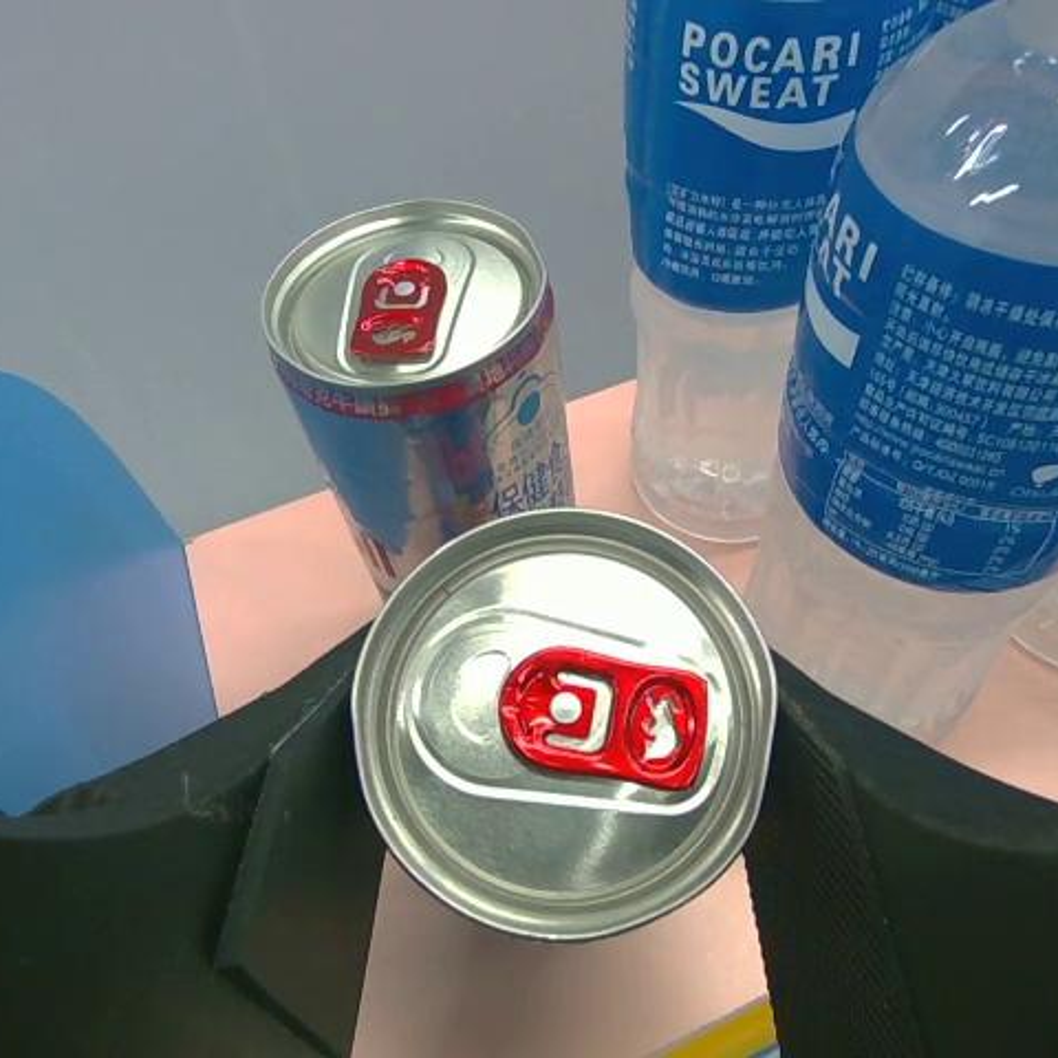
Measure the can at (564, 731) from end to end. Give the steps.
True size ~ 5.2 cm
Opposite edges: (564, 510), (564, 940)
Size in the image = 940 - 510 = 430 px
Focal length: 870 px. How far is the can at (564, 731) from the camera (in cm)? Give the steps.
Distance from the camera = focal length * true size / size in the image = 870 * 5.2 / 430 = 10.5 cm
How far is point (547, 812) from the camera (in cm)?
10.0
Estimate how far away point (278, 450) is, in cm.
71.7
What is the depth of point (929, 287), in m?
0.11
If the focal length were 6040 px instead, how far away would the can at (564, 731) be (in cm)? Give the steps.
Distance from the camera = focal length * true size / size in the image = 6040 * 5.2 / 430 = 73.0 cm
